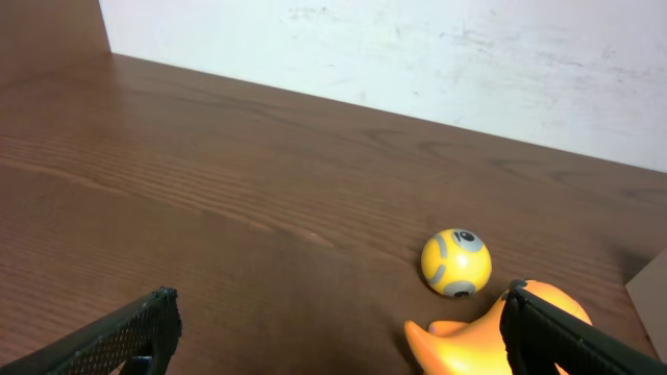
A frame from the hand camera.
Operator: how far should the hand go to the side and up or down to be in front of the orange-yellow toy at <462, 348>
Robot: Right 7.7 cm, down 10.4 cm
Operator: Relative to the gripper, is the yellow ball at <454, 254> on the left? Reply YES or NO.
Robot: NO
Operator: What is the depth gap between the gripper fingertips and the yellow ball at <454, 254>, along the approach direction only?
Robot: Approximately 15.1 cm
Operator: What's the approach distance from the fingertips to the orange-yellow toy at <462, 348>?
Robot: Approximately 6.9 cm
